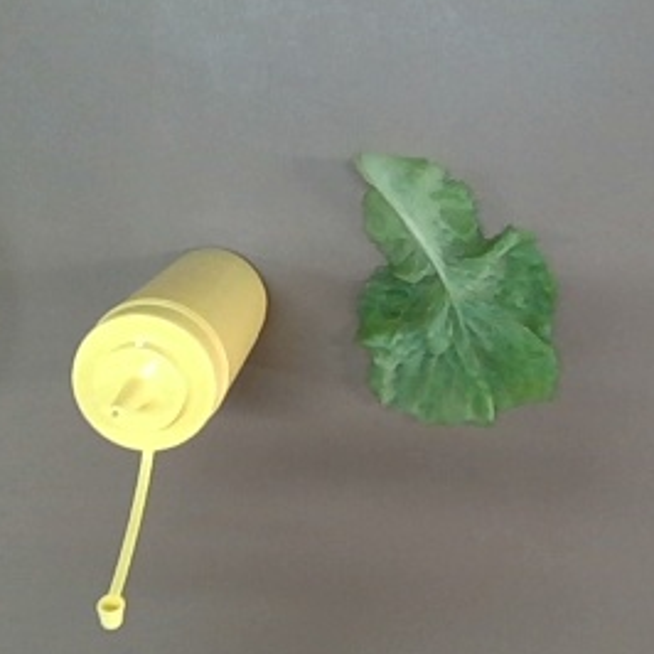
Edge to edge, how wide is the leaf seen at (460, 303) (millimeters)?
112
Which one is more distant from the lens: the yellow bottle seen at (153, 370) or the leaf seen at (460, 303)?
leaf
